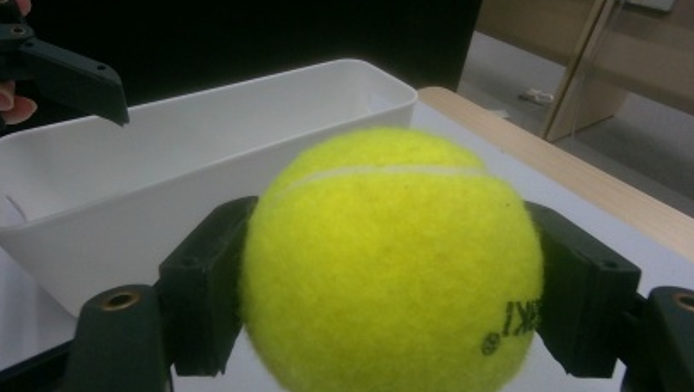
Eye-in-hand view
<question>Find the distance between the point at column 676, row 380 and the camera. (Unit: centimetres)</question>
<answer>4.9</answer>
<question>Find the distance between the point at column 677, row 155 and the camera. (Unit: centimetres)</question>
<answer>166.0</answer>
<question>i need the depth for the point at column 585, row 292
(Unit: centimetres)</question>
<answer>6.7</answer>
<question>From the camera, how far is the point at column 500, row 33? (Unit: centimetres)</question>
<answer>170.9</answer>
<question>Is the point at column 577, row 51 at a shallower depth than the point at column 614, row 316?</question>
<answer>No.</answer>
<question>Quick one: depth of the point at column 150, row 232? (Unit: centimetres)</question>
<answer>21.8</answer>
